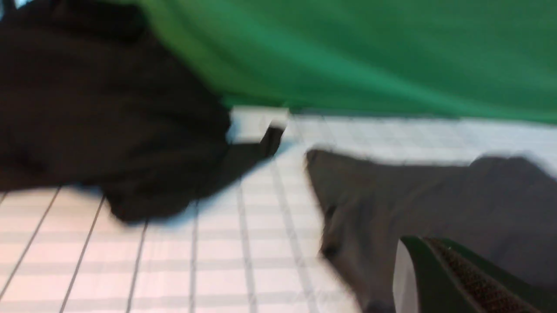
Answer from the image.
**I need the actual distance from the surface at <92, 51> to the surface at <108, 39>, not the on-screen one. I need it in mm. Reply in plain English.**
Straight-line distance, the surface at <92, 51> to the surface at <108, 39>: 35 mm.

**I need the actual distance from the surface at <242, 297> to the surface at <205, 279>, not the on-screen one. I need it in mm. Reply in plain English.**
Straight-line distance, the surface at <242, 297> to the surface at <205, 279>: 36 mm.

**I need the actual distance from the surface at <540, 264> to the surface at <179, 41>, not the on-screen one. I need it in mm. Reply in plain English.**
Straight-line distance, the surface at <540, 264> to the surface at <179, 41>: 514 mm.

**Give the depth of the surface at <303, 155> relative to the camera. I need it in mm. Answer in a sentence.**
The range from the camera to the surface at <303, 155> is 528 mm.

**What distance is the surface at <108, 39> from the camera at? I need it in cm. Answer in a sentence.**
The surface at <108, 39> sits 44.3 cm from the camera.

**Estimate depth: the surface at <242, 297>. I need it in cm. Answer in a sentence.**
From the viewpoint of this photo, the surface at <242, 297> is 31.9 cm away.

